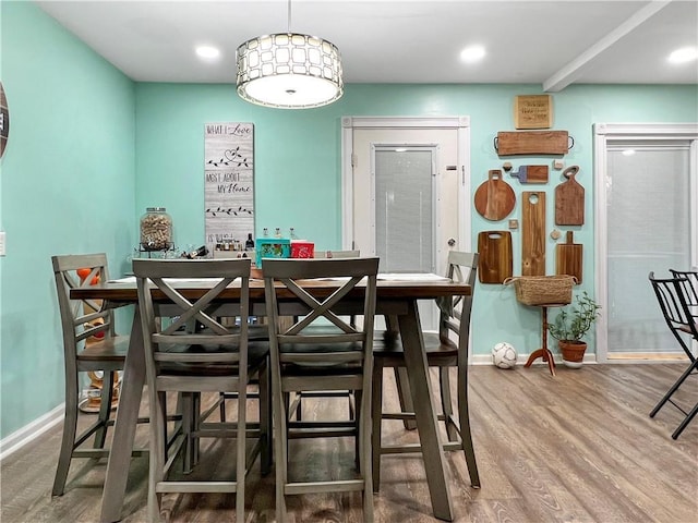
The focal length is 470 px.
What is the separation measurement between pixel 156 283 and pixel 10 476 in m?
1.38

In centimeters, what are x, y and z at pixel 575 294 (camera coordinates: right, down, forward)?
(202, 30, 416)

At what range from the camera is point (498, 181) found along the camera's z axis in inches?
162

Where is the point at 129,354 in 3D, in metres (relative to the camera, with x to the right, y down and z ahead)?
(-0.84, 0.36, 1.79)

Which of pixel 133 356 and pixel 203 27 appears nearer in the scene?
pixel 133 356

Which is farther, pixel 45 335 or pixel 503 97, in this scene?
pixel 503 97

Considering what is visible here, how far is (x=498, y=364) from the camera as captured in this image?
3.95 m

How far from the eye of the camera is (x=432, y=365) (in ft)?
6.40

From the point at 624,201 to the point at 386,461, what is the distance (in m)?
3.41

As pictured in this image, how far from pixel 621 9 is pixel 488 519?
297cm

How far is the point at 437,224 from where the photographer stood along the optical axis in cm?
414

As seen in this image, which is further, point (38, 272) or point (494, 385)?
point (494, 385)

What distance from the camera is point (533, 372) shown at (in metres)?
3.88

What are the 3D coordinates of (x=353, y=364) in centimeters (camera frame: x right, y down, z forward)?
(2, 39, 176)

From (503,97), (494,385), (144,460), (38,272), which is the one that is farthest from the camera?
(503,97)

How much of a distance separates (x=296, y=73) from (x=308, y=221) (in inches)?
86.7

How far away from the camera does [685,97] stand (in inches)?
164

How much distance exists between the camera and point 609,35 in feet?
10.5

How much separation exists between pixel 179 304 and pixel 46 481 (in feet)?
4.05

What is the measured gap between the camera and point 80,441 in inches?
77.5

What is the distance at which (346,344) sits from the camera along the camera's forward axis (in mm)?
1953

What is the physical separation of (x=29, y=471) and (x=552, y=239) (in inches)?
159

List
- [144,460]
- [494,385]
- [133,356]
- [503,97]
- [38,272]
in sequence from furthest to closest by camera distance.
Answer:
[503,97] > [494,385] > [38,272] > [144,460] > [133,356]
